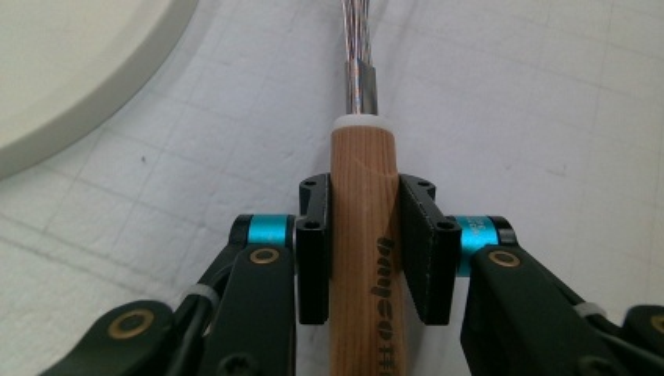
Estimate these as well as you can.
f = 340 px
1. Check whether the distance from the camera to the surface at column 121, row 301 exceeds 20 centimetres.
No.
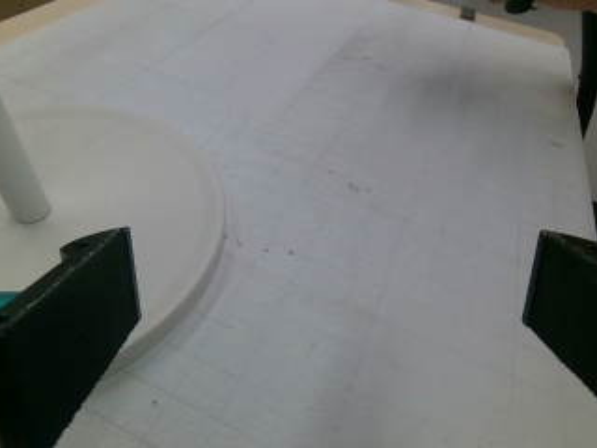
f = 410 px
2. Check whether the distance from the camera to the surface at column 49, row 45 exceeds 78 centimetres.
No.
